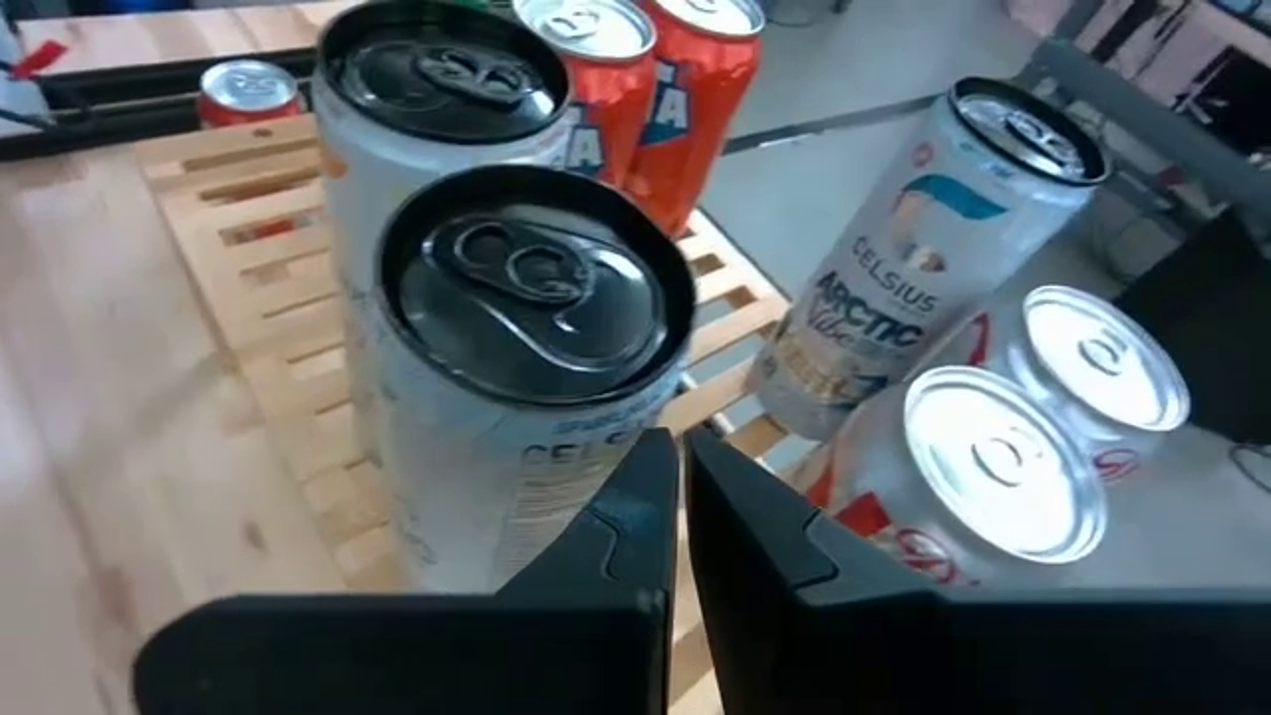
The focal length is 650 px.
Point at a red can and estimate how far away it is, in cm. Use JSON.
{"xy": [682, 120], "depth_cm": 28.3}
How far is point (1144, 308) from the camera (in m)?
1.875
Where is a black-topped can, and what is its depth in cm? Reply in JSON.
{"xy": [439, 80], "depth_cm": 13.7}
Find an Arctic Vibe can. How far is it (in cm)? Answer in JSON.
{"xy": [989, 179], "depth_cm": 19.0}
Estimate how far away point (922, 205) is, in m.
0.207
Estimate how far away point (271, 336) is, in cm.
26.4
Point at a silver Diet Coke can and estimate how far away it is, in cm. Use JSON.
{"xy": [950, 475], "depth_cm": 15.0}
